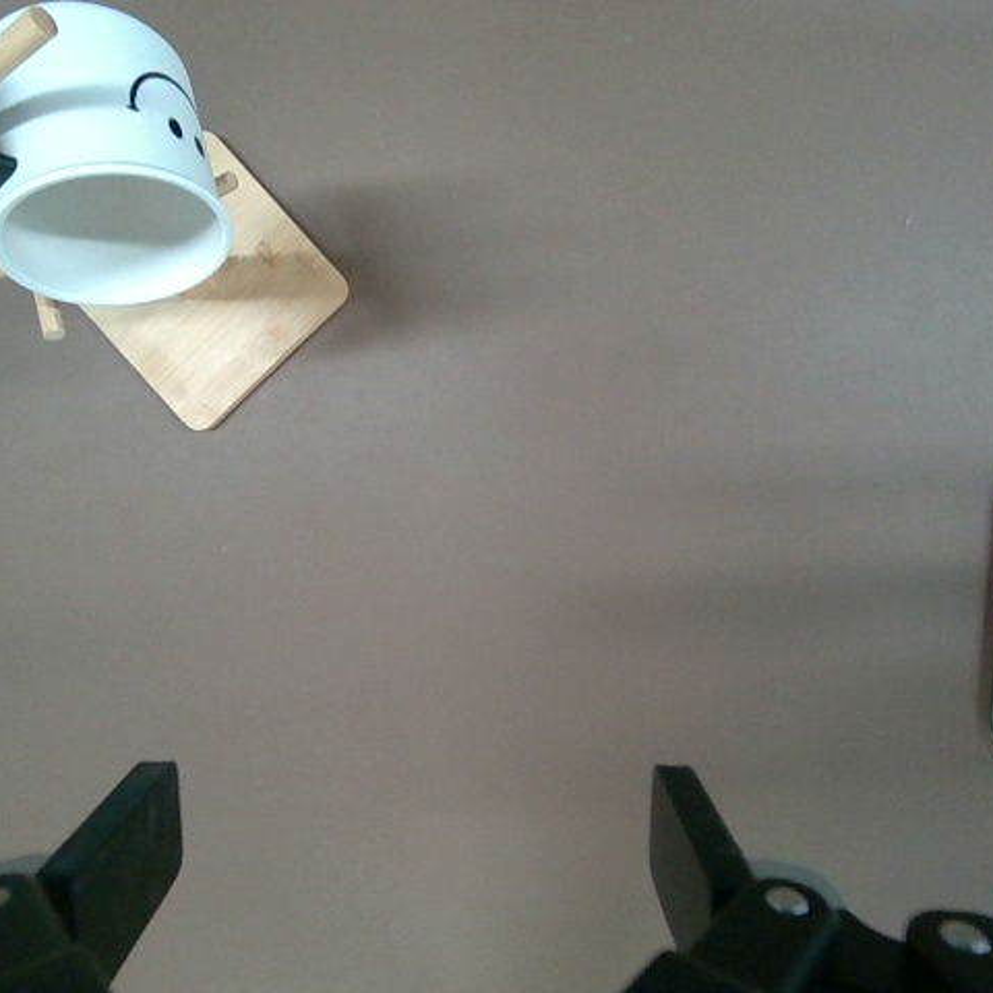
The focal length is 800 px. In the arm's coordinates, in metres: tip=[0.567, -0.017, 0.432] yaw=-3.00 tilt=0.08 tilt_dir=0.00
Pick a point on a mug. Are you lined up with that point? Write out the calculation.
Mug: pixel (108, 212)
Going straight down, the gripper lands at: (502, 543)
Error right in the image ≈ -0.161 m
Error up in the image ≈ 0.180 m
Image right, in the arm's axes = (cos(yaw), sin(yaw)) = (cos(-3.00), sin(-3.00)) = (-0.990, -0.141)
Image up, in the arm's axes = (-sin(yaw), cos(yaw)) = (0.141, -0.990)
Move = error right · image right + error up · image up = -0.161 · (-0.990, -0.141) + 0.180 · (0.141, -0.990) = (0.185, -0.155) m
New position = tip + move = (0.567, -0.017) + (0.185, -0.155) = (0.752, -0.172) m
Length of the move = √(0.185² + (-0.155)²) = 0.241 m
Lined up (within 0.02 m)? 0.241 ≥ 0.02, so no
